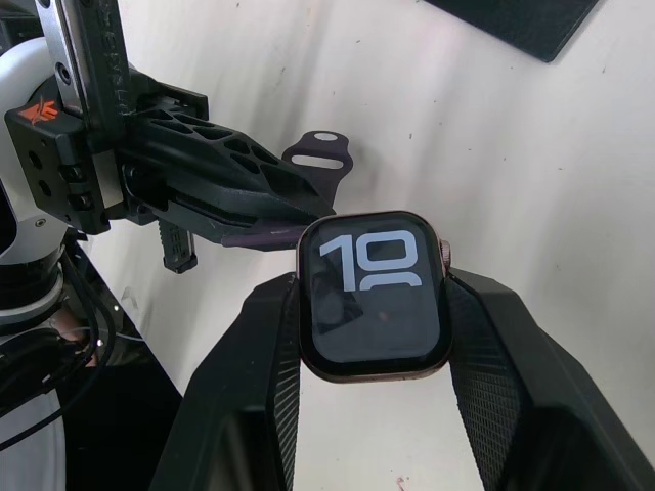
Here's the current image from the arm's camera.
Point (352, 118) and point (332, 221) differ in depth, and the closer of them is point (332, 221).
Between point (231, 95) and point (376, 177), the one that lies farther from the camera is point (231, 95).
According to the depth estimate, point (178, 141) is 115 mm from the camera.
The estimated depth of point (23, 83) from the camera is 121 mm.
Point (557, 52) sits 129 mm from the camera.
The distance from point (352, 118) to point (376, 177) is 35 mm.
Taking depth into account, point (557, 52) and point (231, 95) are 204 mm apart.
